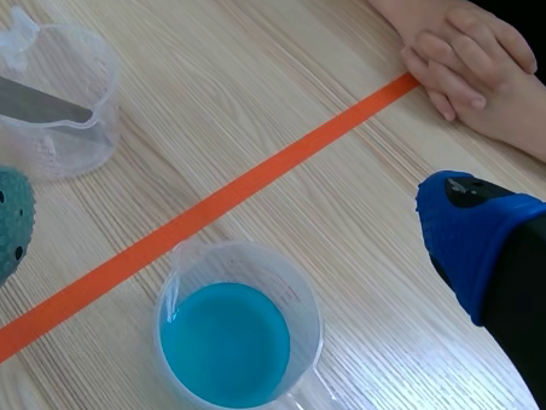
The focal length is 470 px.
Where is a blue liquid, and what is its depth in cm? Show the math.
Pixel: (226, 340)
Opposite edges: (174, 316), (284, 371)
Span in the image = sqrt((284 - 174)**2 + (371 - 316)**2) = 123 px
True span ~ 8.0 cm
Depth = focal length * true span / span in the image = 470 * 8.0 / 123 = 30.6 cm
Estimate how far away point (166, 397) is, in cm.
30.9
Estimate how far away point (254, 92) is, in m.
0.458
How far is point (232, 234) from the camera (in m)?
0.377
